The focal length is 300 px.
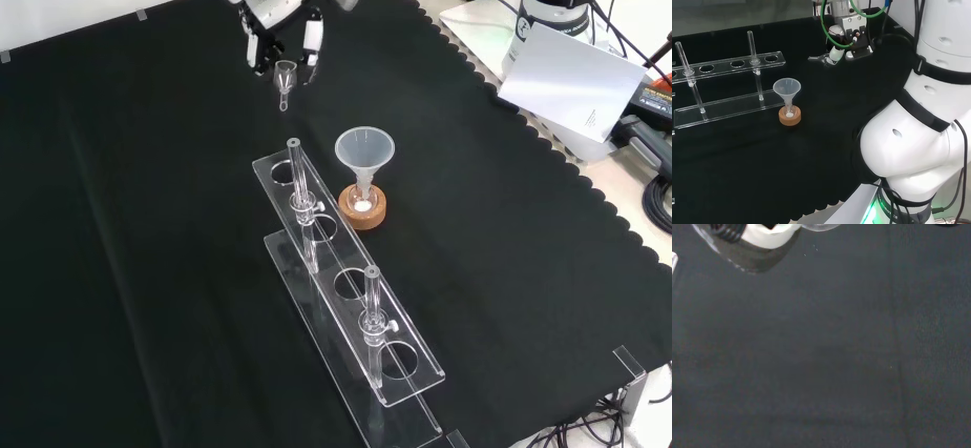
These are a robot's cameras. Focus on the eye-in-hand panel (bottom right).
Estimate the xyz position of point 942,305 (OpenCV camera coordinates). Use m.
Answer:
(0.134, -0.034, 0.331)

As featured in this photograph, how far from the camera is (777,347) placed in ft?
0.977

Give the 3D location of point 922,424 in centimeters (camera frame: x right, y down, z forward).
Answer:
(8.9, 7.8, 26.6)

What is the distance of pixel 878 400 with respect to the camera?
10.80 inches

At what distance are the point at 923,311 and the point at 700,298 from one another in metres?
0.243

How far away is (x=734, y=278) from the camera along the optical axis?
0.342 metres

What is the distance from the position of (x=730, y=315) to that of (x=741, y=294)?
28 millimetres

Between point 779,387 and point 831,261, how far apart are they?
17.0 centimetres

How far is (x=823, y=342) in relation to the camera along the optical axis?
302 millimetres

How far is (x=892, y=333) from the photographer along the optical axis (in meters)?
0.310

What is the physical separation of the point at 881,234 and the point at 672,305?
0.264 metres

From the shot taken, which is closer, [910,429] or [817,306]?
[910,429]

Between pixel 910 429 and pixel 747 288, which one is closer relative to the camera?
pixel 910 429

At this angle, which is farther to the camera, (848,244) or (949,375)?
(848,244)

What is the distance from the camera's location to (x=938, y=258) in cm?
36.9

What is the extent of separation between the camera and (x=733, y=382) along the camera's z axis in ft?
0.927

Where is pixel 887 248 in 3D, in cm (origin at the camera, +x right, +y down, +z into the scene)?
(8.2, -10.9, 37.4)

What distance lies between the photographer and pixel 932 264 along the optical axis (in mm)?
363

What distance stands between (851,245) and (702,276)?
18.1 cm

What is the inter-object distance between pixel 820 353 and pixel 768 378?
56 mm

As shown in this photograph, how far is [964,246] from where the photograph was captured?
38.0cm
